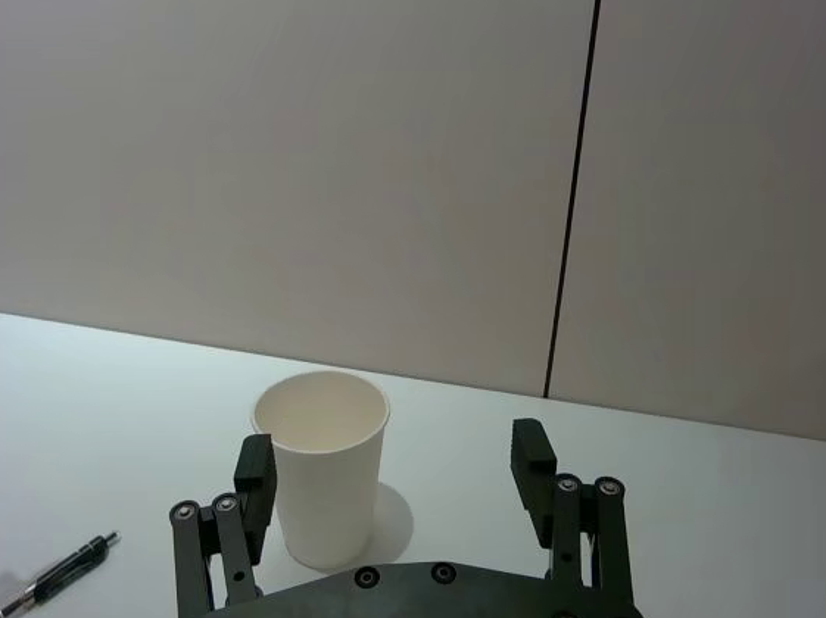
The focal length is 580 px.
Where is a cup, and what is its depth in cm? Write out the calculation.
Position in the image: (326, 420)
Endpoints: (298, 560), (327, 371)
Size in the image = sqrt((327 - 298)^2 + (560 - 371)^2) = 191 px
True size ≈ 12.7 cm
Distance from the camera = focal length * true size / size in the image = 580 * 12.7 / 191 = 38.6 cm
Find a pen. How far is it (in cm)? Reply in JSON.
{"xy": [90, 556], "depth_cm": 39.7}
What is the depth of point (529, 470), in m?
0.15
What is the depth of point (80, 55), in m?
0.56
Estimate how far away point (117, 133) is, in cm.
58.2
